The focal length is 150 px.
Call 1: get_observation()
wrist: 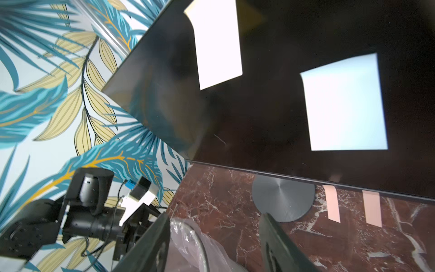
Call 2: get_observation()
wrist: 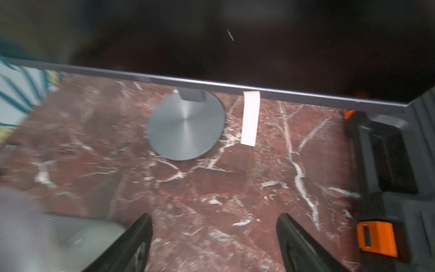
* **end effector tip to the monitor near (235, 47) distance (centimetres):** 13.7
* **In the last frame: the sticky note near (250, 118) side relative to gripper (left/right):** right
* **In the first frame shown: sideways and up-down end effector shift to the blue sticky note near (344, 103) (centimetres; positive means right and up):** (+11.3, +5.0)
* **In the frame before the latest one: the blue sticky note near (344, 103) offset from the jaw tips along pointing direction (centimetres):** 6.9
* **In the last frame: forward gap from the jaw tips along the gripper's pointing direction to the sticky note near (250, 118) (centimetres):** 12.7
